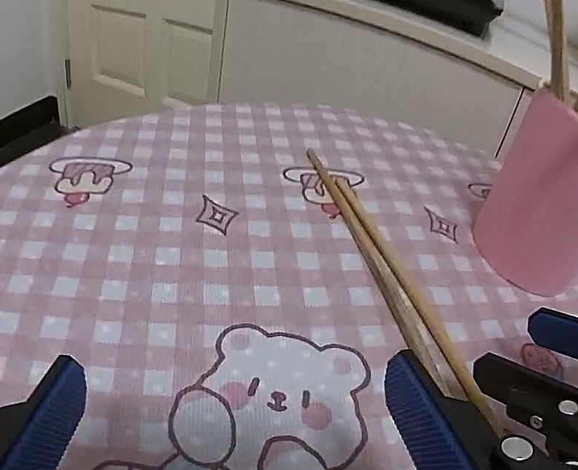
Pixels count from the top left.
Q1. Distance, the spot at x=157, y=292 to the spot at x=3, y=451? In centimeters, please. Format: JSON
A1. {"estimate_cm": 14.1}

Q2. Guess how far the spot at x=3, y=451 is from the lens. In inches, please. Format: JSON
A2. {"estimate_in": 2.6}

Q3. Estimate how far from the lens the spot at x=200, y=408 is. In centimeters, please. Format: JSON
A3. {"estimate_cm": 16.6}

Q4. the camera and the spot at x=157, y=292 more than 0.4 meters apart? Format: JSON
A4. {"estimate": false}

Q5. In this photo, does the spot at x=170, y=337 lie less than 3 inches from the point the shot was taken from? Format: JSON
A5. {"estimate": false}

